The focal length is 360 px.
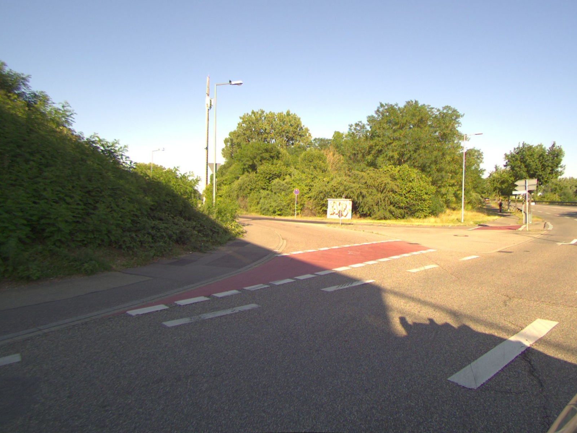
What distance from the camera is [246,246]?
12.4 metres

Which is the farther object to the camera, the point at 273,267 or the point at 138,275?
the point at 273,267

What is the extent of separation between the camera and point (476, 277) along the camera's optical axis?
7782 mm

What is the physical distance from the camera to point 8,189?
289 inches

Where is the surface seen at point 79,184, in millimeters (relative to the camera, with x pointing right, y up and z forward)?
(-5305, 785, 9343)

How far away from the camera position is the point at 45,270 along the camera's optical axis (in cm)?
698

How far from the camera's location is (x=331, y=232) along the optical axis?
18.9m

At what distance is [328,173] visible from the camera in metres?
45.4

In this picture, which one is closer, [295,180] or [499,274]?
[499,274]

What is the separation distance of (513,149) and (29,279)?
139 feet

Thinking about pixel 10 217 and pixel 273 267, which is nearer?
pixel 10 217

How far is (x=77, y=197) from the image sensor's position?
793 centimetres

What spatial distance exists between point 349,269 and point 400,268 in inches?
51.4

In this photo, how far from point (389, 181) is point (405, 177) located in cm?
209

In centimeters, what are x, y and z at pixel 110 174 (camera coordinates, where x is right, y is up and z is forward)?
(-534, 122, 1101)

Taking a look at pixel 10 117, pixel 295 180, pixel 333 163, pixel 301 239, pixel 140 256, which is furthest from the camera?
pixel 333 163

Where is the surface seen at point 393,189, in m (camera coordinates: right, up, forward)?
(10.93, 2.65, 36.47)

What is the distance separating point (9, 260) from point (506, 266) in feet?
36.0

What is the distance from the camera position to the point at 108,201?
9.81 m

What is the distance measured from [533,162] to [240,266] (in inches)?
1471

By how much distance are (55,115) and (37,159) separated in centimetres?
639

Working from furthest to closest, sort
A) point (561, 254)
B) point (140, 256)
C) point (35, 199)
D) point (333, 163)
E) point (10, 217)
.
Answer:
point (333, 163) → point (561, 254) → point (140, 256) → point (35, 199) → point (10, 217)

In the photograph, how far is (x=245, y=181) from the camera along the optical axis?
4702cm
